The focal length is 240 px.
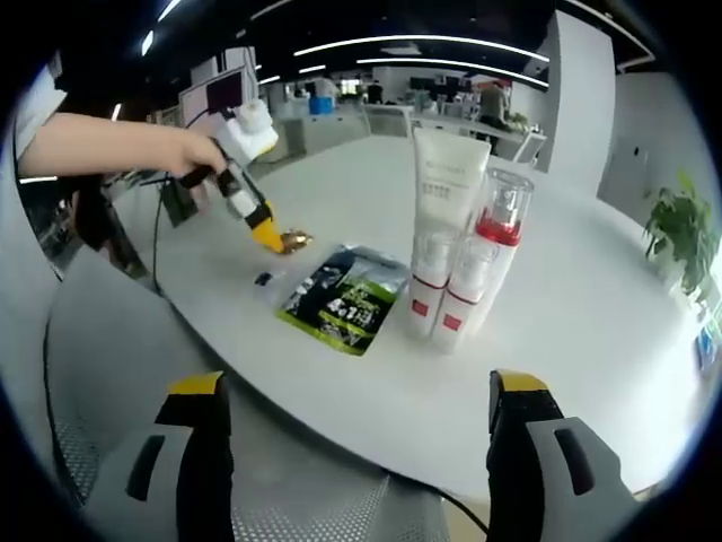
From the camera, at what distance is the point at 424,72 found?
3382mm

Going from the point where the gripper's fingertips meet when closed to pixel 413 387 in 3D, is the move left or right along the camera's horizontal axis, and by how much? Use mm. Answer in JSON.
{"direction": "right", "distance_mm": 40}

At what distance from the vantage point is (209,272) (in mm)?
334

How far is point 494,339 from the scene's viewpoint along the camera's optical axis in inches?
8.94

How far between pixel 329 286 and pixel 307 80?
17.951 feet

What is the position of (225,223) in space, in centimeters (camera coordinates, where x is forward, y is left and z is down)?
(45.7, 28.7, -10.7)

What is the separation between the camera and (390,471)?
0.473ft

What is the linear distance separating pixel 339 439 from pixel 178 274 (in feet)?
1.205

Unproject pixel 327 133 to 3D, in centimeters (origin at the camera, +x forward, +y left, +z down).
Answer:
(254.3, 35.5, -167.5)

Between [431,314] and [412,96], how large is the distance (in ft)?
16.931

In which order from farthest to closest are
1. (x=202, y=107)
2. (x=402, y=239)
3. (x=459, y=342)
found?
(x=202, y=107)
(x=402, y=239)
(x=459, y=342)

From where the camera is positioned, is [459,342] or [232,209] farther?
[232,209]

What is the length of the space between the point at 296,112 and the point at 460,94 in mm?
2980

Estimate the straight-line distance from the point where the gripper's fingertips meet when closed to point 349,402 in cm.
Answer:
8.9

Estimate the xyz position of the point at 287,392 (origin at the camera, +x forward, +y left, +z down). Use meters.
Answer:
(0.198, 0.066, 0.113)

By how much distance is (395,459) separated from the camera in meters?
0.149

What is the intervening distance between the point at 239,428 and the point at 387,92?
17.747 feet

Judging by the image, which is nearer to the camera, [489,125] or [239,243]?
[239,243]

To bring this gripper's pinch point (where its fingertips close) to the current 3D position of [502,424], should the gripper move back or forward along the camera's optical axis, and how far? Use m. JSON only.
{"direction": "back", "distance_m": 0.064}

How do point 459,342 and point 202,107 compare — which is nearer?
point 459,342

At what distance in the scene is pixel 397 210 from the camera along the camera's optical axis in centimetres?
44.8

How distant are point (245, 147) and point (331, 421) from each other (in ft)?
1.019

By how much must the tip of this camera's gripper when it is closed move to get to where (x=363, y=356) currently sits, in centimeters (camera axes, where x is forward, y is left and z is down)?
(9.9, 0.5, 2.8)

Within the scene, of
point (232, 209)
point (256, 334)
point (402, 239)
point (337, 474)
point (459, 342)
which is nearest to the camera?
point (337, 474)

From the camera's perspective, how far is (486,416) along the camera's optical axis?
16.6 centimetres

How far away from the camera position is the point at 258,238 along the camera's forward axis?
11.81 inches

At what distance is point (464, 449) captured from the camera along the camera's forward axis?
0.479ft
